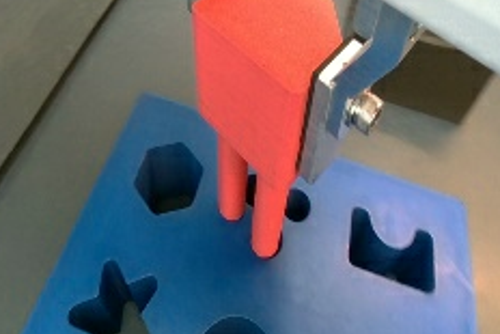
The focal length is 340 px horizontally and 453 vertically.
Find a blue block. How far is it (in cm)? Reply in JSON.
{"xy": [365, 311], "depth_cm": 18.5}
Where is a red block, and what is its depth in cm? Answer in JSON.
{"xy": [259, 42], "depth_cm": 12.3}
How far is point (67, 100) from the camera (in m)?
0.307
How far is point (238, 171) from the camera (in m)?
0.179
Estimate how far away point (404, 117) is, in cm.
32.2
